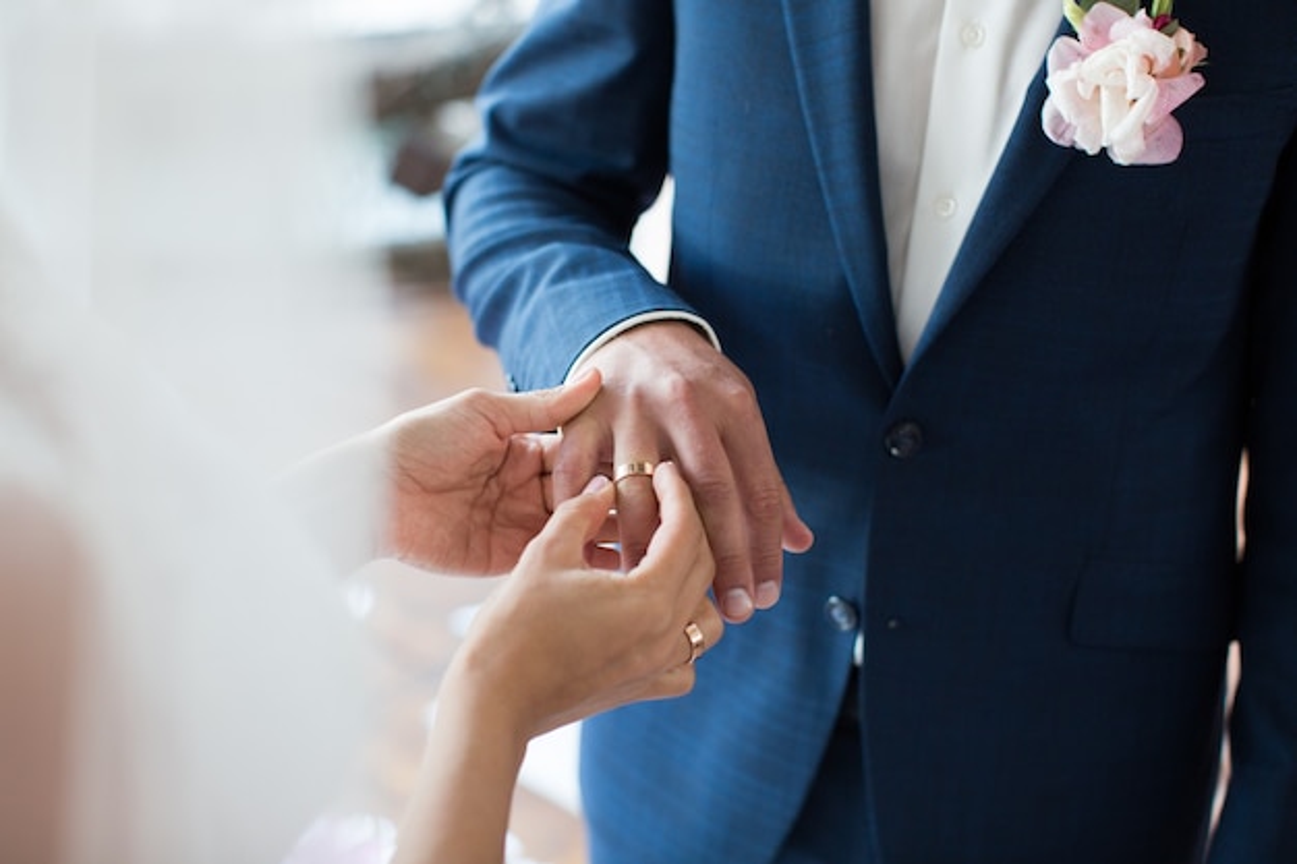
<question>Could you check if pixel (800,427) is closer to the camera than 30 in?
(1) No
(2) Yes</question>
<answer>(1) No</answer>
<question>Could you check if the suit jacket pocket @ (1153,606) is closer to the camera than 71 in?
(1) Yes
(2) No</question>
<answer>(1) Yes</answer>
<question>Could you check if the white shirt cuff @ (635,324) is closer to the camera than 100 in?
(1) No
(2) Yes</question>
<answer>(2) Yes</answer>
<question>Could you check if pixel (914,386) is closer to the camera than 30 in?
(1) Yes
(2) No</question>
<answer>(2) No</answer>
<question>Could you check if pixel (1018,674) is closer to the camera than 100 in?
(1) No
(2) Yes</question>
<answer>(2) Yes</answer>
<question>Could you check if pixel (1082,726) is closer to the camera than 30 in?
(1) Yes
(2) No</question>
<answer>(2) No</answer>
